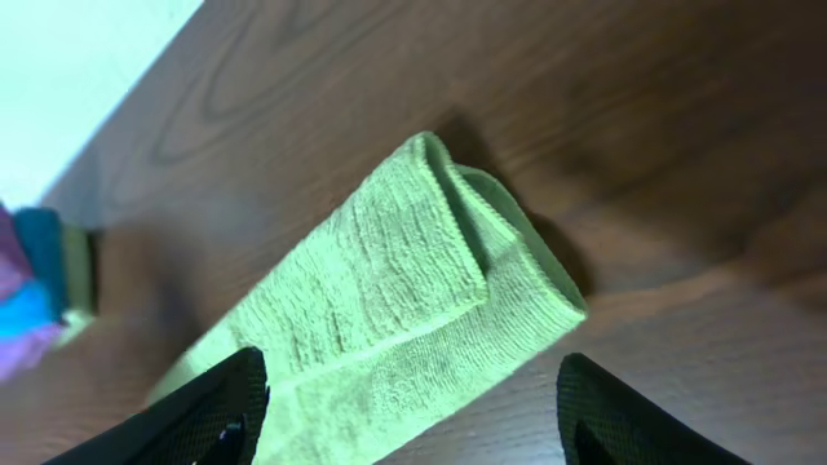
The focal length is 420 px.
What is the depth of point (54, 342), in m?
0.472
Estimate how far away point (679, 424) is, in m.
0.063
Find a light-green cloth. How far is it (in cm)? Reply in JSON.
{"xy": [420, 296], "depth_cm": 18.7}
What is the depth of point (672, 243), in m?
0.148
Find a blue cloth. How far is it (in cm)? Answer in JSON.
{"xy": [39, 230], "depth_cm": 43.3}
